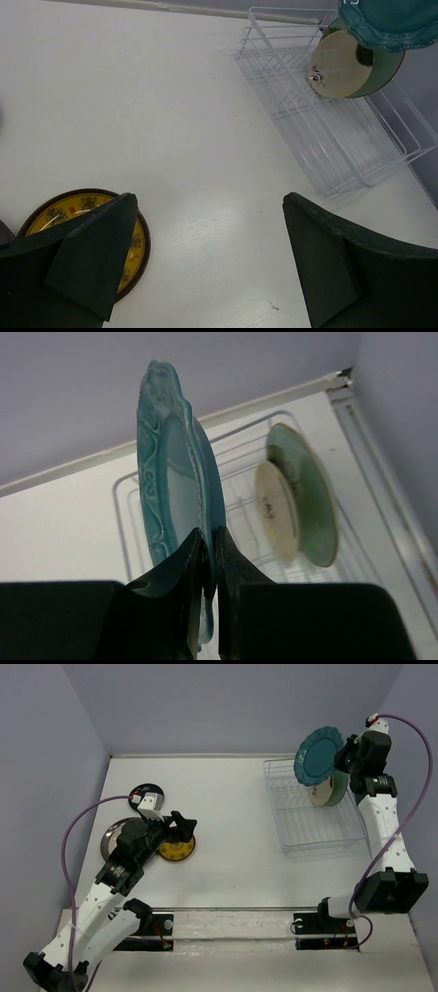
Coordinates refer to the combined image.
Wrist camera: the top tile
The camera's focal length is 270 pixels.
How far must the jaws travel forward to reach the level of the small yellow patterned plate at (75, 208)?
3.6 inches
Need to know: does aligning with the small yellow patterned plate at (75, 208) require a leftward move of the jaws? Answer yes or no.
Yes
